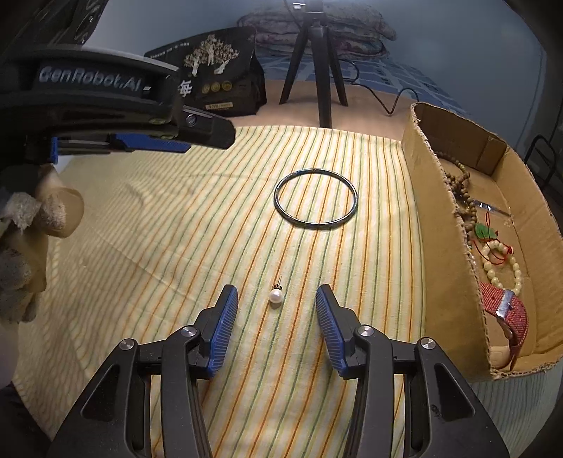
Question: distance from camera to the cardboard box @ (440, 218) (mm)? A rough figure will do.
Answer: 104 mm

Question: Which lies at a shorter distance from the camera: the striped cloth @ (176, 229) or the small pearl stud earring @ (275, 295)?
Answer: the small pearl stud earring

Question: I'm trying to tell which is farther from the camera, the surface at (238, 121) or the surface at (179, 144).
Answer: the surface at (238, 121)

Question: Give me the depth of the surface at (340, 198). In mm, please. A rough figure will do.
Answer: 175 mm

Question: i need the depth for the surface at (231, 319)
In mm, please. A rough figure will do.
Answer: 105 mm

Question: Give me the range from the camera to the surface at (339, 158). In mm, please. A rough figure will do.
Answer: 207 mm

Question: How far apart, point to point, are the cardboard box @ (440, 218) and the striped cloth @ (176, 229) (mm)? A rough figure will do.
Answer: 194 mm

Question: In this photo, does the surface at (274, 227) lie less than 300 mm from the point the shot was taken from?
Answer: yep

